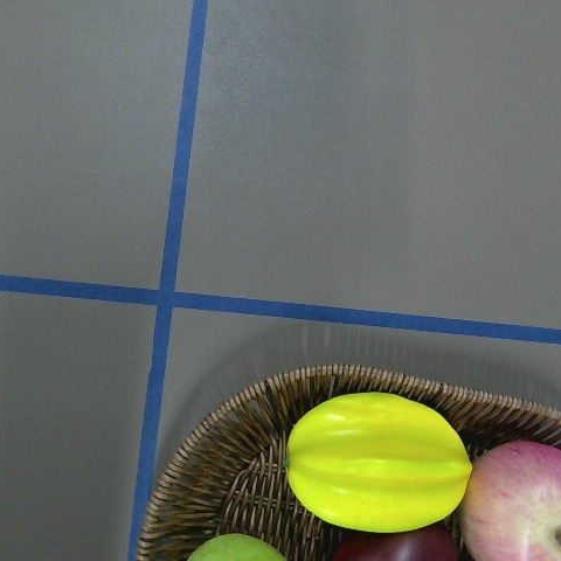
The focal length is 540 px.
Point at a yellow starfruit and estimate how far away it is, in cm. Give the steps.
Pixel: (376, 462)
Endpoints: (286, 447), (469, 478)
Apparent size = sqrt((469 - 286)**2 + (478 - 447)**2) = 186 px
True size ~ 10.0 cm
Depth = focal length * true size / apparent size = 540 * 10.0 / 186 = 29.0 cm
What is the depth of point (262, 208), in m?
0.36
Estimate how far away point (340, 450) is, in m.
0.29
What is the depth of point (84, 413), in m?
0.34
